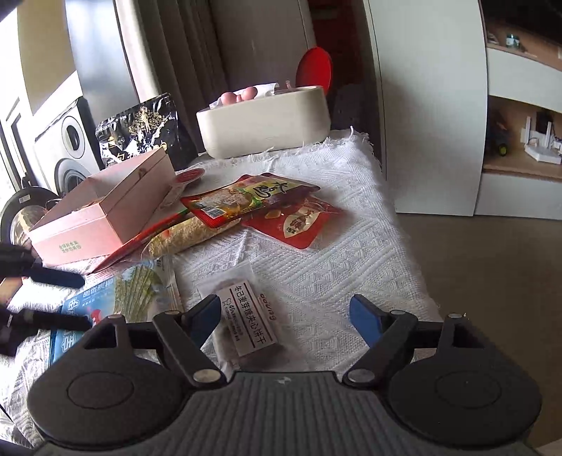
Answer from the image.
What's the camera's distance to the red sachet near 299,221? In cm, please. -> The red sachet near 299,221 is at a depth of 22 cm.
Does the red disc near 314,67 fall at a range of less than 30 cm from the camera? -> no
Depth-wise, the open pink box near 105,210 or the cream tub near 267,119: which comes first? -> Between the open pink box near 105,210 and the cream tub near 267,119, the one closer to the camera is the open pink box.
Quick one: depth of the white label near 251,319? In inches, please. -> The estimated depth of the white label near 251,319 from the camera is 6 in.
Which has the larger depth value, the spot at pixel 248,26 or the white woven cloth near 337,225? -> From the camera's viewpoint, the farther of the spot at pixel 248,26 and the white woven cloth near 337,225 is the spot at pixel 248,26.
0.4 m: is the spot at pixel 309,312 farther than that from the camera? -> no
